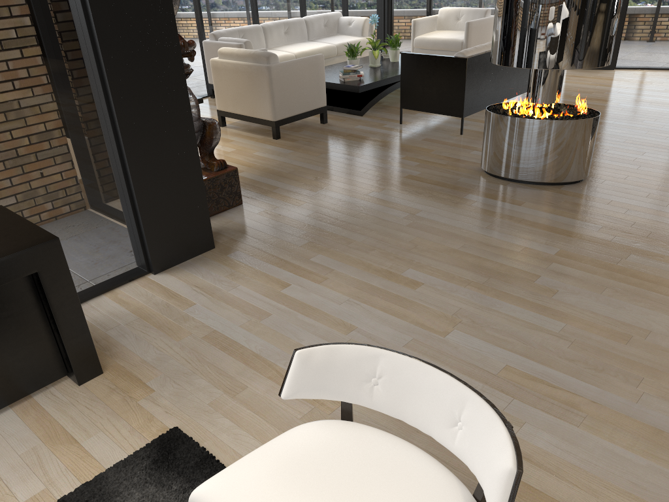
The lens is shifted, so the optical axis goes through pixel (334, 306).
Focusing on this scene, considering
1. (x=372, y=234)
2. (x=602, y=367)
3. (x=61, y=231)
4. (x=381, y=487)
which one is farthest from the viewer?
(x=372, y=234)

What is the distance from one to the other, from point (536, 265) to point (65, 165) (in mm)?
2810

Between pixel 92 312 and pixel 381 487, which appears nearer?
pixel 381 487

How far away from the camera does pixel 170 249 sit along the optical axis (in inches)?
147

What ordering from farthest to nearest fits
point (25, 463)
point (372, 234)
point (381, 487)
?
point (372, 234) → point (25, 463) → point (381, 487)

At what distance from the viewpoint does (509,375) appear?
2699mm

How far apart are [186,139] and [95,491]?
2.20m

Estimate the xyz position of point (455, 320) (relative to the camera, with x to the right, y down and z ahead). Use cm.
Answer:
(65, 8, 311)

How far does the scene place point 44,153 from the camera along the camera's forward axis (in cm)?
306

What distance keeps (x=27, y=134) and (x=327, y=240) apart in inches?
75.1

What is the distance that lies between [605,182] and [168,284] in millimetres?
3551

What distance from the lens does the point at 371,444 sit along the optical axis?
1.78m

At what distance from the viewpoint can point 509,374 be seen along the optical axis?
2.70m

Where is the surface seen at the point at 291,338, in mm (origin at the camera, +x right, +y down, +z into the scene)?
(-225, 172, 3036)

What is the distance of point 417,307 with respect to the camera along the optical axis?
324cm

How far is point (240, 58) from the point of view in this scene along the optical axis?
241 inches

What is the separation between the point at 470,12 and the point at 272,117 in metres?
4.42

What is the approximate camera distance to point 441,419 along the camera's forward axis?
5.48 feet

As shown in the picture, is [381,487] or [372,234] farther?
[372,234]

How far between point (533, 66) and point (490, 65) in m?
1.87

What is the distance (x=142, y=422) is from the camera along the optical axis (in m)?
2.54

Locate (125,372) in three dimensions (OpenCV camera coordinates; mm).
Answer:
(-1037, 327, 2857)

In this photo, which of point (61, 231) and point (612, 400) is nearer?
point (612, 400)
